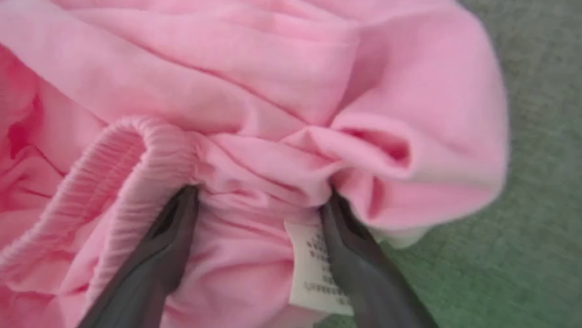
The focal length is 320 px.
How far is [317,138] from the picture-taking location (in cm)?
8.6

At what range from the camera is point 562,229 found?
0.079m

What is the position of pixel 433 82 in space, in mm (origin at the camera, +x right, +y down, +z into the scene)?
(34, -19, 80)

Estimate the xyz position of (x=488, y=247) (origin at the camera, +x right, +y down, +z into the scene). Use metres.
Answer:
(0.049, 0.021, 0.084)

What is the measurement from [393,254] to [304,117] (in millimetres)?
44

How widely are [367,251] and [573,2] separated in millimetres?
74

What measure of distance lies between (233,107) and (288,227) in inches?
1.46

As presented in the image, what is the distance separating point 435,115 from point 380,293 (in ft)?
0.138

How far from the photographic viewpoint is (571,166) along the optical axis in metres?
0.078

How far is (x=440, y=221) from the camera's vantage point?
7.8cm

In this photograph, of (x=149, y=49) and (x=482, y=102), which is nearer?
(x=482, y=102)

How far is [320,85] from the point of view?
8.5 centimetres

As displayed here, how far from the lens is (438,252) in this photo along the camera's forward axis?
0.087 metres

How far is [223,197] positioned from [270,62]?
40 millimetres

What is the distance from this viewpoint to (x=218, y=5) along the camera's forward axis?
0.092m

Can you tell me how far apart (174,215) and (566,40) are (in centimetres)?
10.6

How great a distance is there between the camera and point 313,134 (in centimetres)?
8.6

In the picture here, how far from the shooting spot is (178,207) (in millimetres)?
88

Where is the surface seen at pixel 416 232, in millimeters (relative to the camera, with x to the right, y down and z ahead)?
(31, 17, 83)
